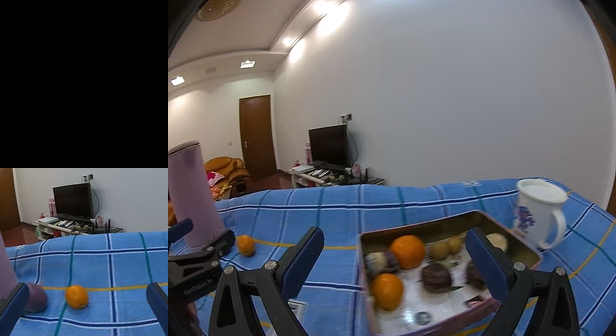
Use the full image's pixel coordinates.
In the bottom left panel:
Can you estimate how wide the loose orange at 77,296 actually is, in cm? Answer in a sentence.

The real width of the loose orange at 77,296 is roughly 4 centimeters.

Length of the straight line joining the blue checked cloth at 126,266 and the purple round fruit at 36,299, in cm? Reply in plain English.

Straight-line distance, the blue checked cloth at 126,266 to the purple round fruit at 36,299: 18 centimeters.

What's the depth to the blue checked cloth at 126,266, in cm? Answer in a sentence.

The camera sees the blue checked cloth at 126,266 at a depth of 27 centimeters.

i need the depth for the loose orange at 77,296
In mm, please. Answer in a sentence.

The distance from the camera to the loose orange at 77,296 is 207 millimeters.

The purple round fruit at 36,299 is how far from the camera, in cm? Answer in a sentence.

Looking through the camera, the purple round fruit at 36,299 is about 19 centimeters away.

